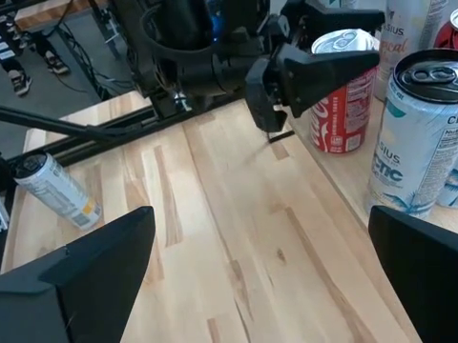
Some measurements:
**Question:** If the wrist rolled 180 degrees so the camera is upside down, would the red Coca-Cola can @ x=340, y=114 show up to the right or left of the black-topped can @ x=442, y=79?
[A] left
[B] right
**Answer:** [B] right

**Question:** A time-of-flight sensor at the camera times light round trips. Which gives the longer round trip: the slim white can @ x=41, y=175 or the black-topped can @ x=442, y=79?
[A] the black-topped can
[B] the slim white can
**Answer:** [B] the slim white can

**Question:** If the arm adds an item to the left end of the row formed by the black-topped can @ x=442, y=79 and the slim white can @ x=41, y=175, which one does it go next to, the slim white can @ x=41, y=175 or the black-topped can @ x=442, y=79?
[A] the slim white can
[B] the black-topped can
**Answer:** [A] the slim white can

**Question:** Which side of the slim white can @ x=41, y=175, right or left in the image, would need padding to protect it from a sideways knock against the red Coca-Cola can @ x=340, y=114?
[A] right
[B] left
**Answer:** [A] right

